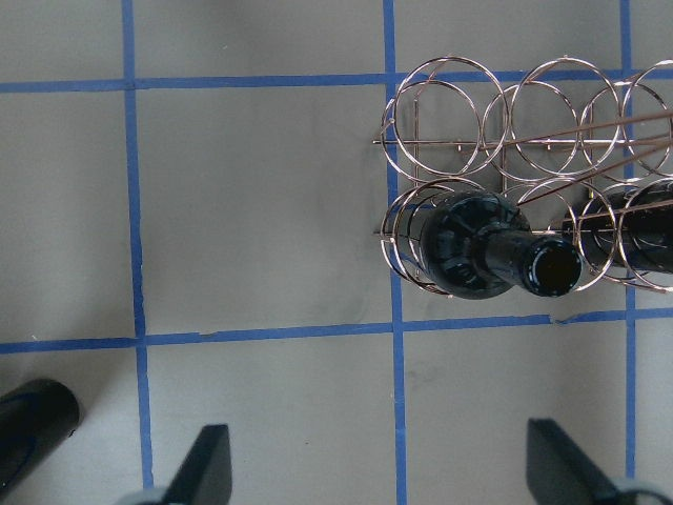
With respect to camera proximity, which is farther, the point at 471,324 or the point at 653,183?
the point at 471,324

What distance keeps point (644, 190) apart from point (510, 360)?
0.201 meters

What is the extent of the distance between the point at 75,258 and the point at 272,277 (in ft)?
0.602

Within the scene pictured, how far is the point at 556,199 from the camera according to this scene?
47.7cm

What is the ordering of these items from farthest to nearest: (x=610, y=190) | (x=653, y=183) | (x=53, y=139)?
1. (x=610, y=190)
2. (x=53, y=139)
3. (x=653, y=183)

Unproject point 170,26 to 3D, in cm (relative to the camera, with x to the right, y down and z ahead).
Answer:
(-15.8, -20.5, 44.6)

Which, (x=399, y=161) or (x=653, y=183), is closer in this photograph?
(x=653, y=183)

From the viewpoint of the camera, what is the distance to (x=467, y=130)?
0.469 m

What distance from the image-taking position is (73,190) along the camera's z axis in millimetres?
448

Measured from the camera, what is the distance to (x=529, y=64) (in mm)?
469

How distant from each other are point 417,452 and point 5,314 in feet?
1.357

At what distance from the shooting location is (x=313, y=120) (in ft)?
1.505

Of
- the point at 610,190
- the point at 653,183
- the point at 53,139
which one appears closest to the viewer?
the point at 653,183

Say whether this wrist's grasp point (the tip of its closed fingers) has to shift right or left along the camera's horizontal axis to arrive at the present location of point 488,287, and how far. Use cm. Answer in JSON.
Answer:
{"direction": "right", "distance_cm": 8.2}

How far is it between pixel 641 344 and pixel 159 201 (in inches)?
19.52

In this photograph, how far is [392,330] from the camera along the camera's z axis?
1.553ft

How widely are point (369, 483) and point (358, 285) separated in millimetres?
196

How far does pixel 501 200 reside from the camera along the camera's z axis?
312 mm

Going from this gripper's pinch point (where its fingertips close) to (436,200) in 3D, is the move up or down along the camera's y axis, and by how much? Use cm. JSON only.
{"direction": "up", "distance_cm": 9.8}

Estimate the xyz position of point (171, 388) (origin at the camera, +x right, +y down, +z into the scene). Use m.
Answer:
(-0.162, 0.133, 0.462)

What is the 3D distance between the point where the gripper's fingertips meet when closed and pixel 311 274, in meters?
0.311

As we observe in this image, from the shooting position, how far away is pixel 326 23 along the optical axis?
45.5cm

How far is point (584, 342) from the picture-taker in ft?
1.595

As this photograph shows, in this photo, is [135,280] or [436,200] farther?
[135,280]

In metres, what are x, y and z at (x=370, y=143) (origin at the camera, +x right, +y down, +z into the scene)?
(0.027, -0.101, 0.463)

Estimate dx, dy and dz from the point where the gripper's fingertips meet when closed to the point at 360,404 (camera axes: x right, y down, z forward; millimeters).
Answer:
(6, 91, 315)

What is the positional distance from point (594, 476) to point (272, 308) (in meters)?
0.375
